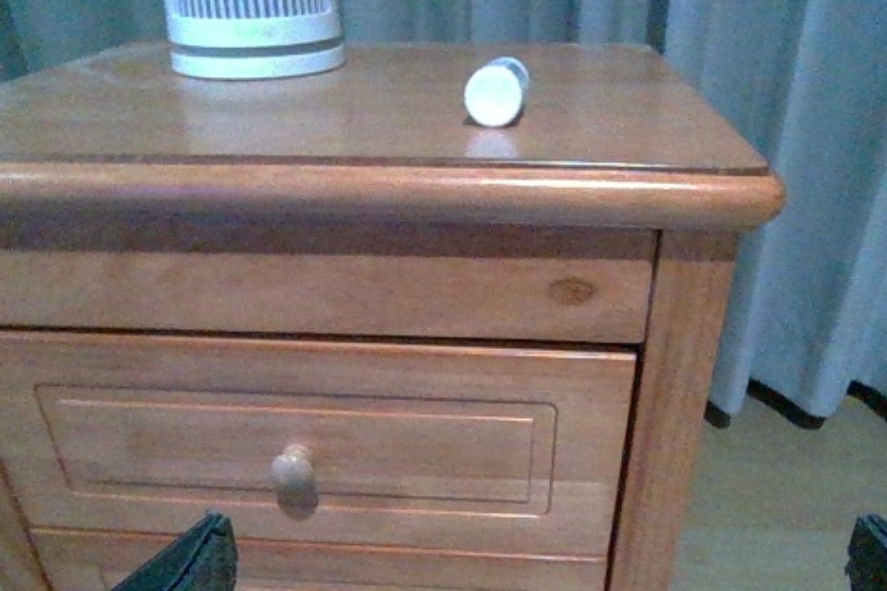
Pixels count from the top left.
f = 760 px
Where in the image can you see any drawer?
(296, 442)
Locate the bottle and estimate the distance from the camera (inches).
(497, 89), 14.8in
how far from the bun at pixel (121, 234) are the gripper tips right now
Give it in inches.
Not found
